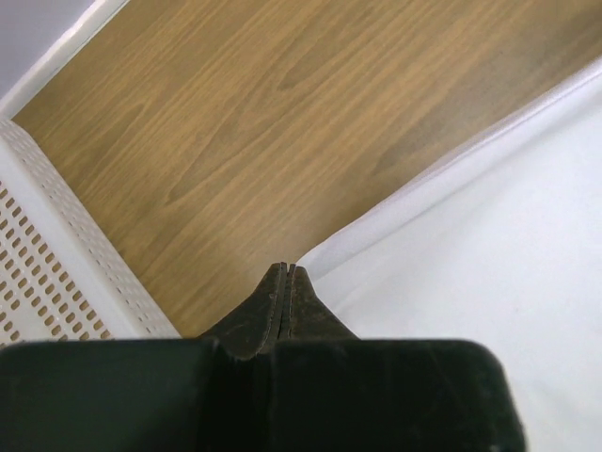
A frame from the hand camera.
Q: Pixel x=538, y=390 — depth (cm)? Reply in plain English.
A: From the viewpoint of this photo, pixel x=538, y=390 is 23.4 cm away.
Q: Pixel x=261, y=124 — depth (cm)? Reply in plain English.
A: From the viewpoint of this photo, pixel x=261, y=124 is 27.4 cm away.
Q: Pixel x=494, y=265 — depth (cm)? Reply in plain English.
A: From the viewpoint of this photo, pixel x=494, y=265 is 23.8 cm away.
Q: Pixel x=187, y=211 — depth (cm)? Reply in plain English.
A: From the viewpoint of this photo, pixel x=187, y=211 is 28.0 cm away.
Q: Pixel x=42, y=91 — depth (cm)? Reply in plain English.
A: From the viewpoint of this photo, pixel x=42, y=91 is 29.7 cm away.
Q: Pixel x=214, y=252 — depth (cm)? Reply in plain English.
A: From the viewpoint of this photo, pixel x=214, y=252 is 27.6 cm away.
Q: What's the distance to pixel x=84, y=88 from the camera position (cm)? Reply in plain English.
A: The estimated depth of pixel x=84, y=88 from the camera is 29.3 cm.
